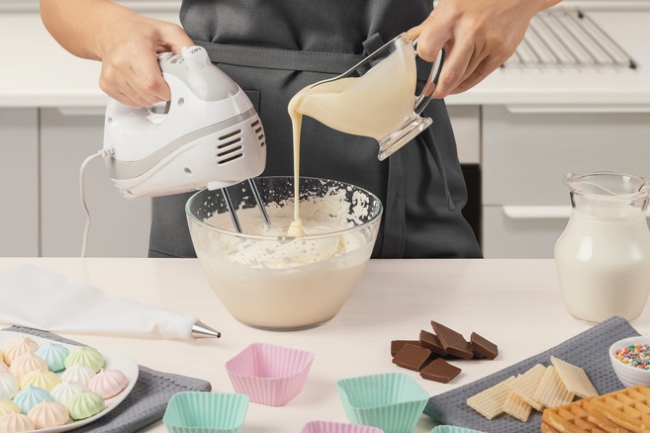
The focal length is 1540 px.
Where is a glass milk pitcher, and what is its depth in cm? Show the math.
Pixel: (609, 245)
Edges: (596, 322), (621, 174)
Size in the image = sqrt((621 - 596)**2 + (322 - 174)**2) = 150 px
Physical size ~ 16.2 cm
Distance = focal length * physical size / size in the image = 1540 * 16.2 / 150 = 166.3 cm
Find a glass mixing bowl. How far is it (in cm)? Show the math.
Pixel: (278, 257)
Edges: (197, 255), (373, 241)
Size in the image = sqrt((373 - 197)**2 + (255 - 241)**2) = 177 px
Physical size ~ 18.9 cm
Distance = focal length * physical size / size in the image = 1540 * 18.9 / 177 = 164.4 cm
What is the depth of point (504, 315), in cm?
170.6
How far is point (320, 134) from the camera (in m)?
1.939
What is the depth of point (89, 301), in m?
1.723
